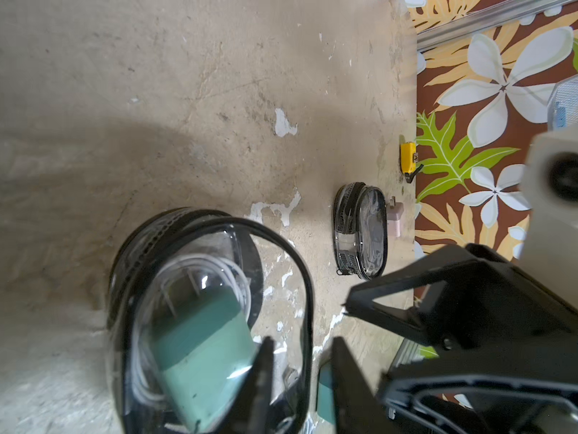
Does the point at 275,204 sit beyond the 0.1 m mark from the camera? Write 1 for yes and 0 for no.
1

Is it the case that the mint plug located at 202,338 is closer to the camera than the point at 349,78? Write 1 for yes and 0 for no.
1

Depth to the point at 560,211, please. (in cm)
~10.2 cm.

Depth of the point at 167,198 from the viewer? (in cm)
~13.0 cm.

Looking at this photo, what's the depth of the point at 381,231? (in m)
~0.293 m.

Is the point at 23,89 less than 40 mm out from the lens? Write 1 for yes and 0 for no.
0

